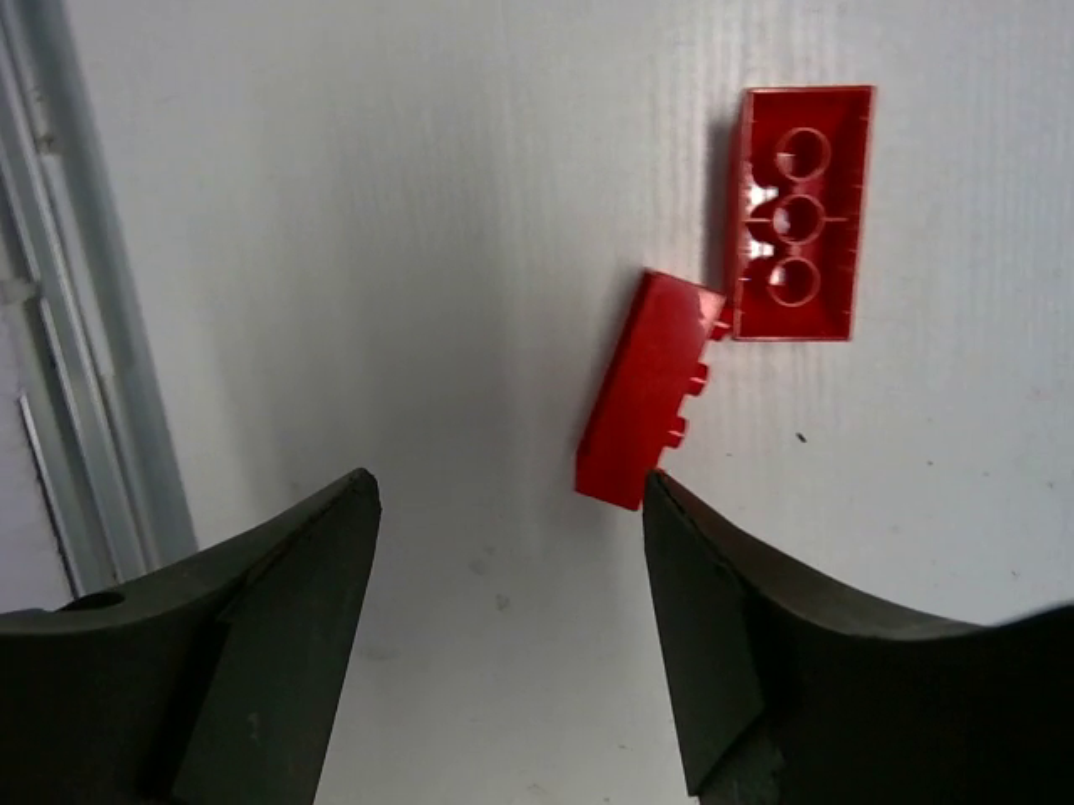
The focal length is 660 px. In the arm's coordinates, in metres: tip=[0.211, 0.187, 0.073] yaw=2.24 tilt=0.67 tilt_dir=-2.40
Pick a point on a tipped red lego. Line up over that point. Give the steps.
Tipped red lego: at (645, 389)
Going straight down, the gripper lands at: (528, 421)
Gap right in the picture ≈ 0.032 m
Gap up in the picture ≈ 0.017 m
Picture right, in the arm's axes = (cos(yaw), sin(yaw)) = (cos(2.24), sin(2.24)) = (-0.620, 0.784)
Picture up, in the arm's axes = (-sin(yaw), cos(yaw)) = (-0.784, -0.620)
Move = gap right * picture right + gap up * picture up = 0.032 * (-0.620, 0.784) + 0.017 * (-0.784, -0.620) = (-0.033, 0.015) m
Target = tip + move = (0.211, 0.187) + (-0.033, 0.015) = (0.178, 0.202) m
Distance to move = sqrt((-0.033)^2 + 0.015^2) = 0.036 m
Lined up to begin with (within 0.02 m)? 0.036 >= 0.02, so no
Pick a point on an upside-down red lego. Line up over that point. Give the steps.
Upside-down red lego: at (802, 210)
Going straight down, the gripper lands at: (528, 421)
Gap right in the picture ≈ 0.073 m
Gap up in the picture ≈ 0.063 m
Picture right, in the arm's axes = (cos(yaw), sin(yaw)) = (cos(2.24), sin(2.24)) = (-0.620, 0.784)
Picture up, in the arm's axes = (-sin(yaw), cos(yaw)) = (-0.784, -0.620)
Move = gap right * picture right + gap up * picture up = 0.073 * (-0.620, 0.784) + 0.063 * (-0.784, -0.620) = (-0.095, 0.018) m
Target = tip + move = (0.211, 0.187) + (-0.095, 0.018) = (0.116, 0.205) m
Distance to move = sqrt((-0.095)^2 + 0.018^2) = 0.097 m
Lined up to begin with (within 0.02 m)? 0.097 >= 0.02, so no
